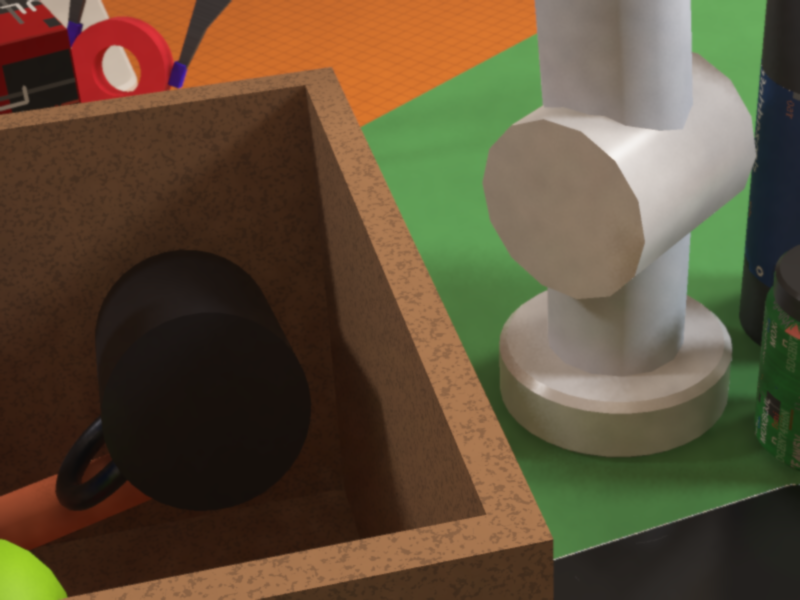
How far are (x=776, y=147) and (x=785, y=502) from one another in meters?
0.18

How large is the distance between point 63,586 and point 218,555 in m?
0.07

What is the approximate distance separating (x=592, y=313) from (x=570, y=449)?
7.1 cm

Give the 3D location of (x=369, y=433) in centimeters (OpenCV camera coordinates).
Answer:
(-1.2, 5.4, 59.7)

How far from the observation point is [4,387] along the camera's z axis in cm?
65.5

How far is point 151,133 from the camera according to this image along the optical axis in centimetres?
60.6

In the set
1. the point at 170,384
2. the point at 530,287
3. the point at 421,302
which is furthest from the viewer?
the point at 530,287

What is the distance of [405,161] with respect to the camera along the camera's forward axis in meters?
1.01

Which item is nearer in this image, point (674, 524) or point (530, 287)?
point (674, 524)

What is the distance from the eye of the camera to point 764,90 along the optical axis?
2.457 ft

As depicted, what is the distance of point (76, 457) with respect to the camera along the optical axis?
1.998ft

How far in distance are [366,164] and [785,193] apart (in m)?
0.29

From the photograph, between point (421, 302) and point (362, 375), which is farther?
point (362, 375)

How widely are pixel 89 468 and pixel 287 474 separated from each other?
12.4 centimetres

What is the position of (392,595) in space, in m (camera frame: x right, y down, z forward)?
(-0.002, 0.075, 0.376)

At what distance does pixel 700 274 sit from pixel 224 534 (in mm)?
336

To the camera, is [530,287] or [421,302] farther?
[530,287]

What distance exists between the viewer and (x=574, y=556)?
2.213 feet

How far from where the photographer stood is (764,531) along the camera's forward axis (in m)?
0.68

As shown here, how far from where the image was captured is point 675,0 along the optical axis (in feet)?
2.13

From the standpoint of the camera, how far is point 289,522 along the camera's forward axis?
712mm

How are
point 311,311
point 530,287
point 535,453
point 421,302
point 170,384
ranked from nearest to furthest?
point 421,302
point 170,384
point 311,311
point 535,453
point 530,287

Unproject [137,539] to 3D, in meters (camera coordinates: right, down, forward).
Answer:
(-0.125, 0.114, 0.707)
